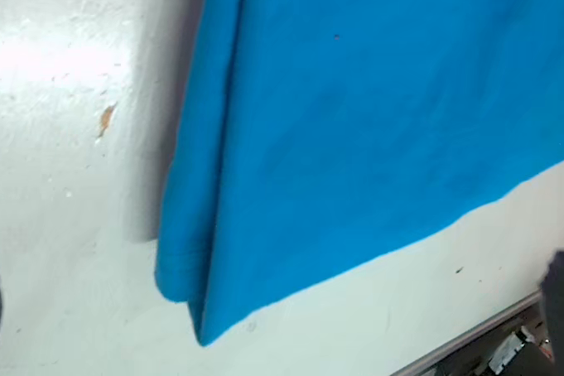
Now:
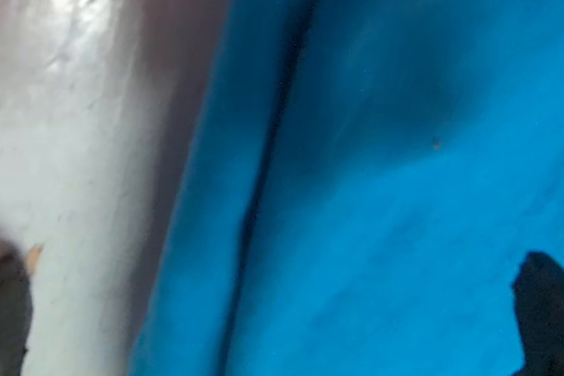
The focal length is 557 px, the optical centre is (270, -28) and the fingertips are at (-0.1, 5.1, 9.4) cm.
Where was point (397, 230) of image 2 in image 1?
[321, 107]
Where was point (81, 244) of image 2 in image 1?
[134, 114]
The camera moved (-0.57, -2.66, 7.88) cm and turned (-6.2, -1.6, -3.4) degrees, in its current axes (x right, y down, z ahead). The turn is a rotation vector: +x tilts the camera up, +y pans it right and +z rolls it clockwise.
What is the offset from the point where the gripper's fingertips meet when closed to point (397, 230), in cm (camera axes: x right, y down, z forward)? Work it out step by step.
Same point in image 1: (321, 107)
Lens distortion: small
Without the rotation = (321, 107) rotated by (6.2, 1.6, 3.4) degrees = (329, 48)
Disparity in y = 48 - 230 = -182 px
Pixels from centre = 48 - (-28) = 76 px
Depth = (focal length * move down - pixels from centre * move ahead) / disparity = (557 * (-2.66) - 76 * 7.88) / (-182) = (-1481.62 - 598.88) / (-182) = -2080.5 / (-182) = 11.4 cm
Right of the camera ~ 2.6 cm
Down from the camera ~ 4.9 cm
From the fingertips = (right, down, depth) - fingertips = (2.6, 4.9, 11.4) - (-0.1, 5.1, 9.4) = (2.7, -0.2, 2.0) cm
Between the fingers? no
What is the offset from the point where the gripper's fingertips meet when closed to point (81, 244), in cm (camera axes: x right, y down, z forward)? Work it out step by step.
Same point in image 1: (134, 114)
Lens distortion: small
Without the rotation = (134, 114) rotated by (6.2, 1.6, 3.4) degrees = (147, 43)
Disparity in y = 43 - 244 = -201 px
Pixels from centre = 43 - (-28) = 71 px
Depth = (focal length * move down - pixels from centre * move ahead) / disparity = (557 * (-2.66) - 71 * 7.88) / (-201) = (-1481.62 - 559.48) / (-201) = -2041.1 / (-201) = 10.2 cm
Right of the camera ~ -3.4 cm
Down from the camera ~ 4.6 cm
From the fingertips = (right, down, depth) - fingertips = (-3.4, 4.6, 10.2) - (-0.1, 5.1, 9.4) = (-3.3, -0.5, 0.8) cm
Between the fingers? maybe
